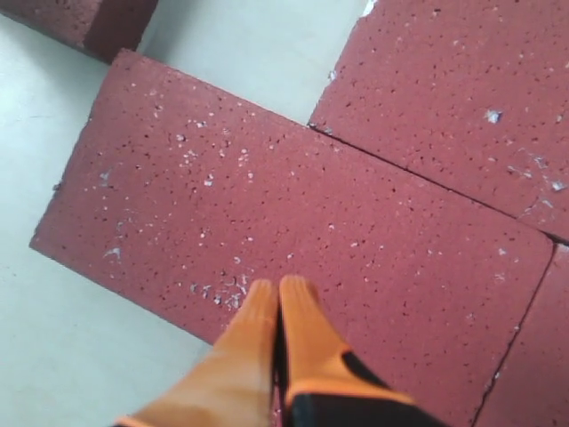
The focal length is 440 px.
Question: I need to know whether the brick at column 194, row 193 is less than 0.2 m from the hand's fingertips.
Answer: yes

